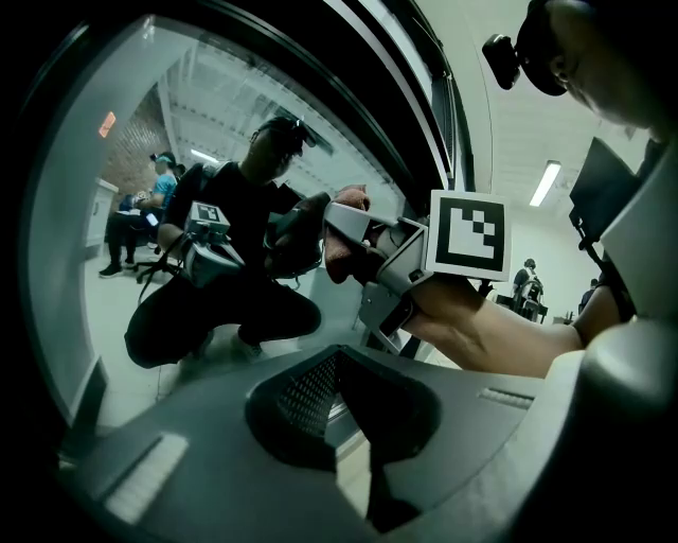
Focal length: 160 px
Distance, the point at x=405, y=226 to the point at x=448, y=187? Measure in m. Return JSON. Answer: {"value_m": 0.499}
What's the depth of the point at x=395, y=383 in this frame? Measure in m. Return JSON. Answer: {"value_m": 0.060}
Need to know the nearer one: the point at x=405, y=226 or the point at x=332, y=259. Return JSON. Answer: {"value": "point at x=405, y=226"}
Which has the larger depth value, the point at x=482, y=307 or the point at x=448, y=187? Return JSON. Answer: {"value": "point at x=448, y=187"}
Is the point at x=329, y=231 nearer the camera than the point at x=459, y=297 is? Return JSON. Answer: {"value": false}
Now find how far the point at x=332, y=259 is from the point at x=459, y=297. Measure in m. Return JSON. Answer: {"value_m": 0.136}
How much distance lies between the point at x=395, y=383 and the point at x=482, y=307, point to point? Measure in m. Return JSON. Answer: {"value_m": 0.119}
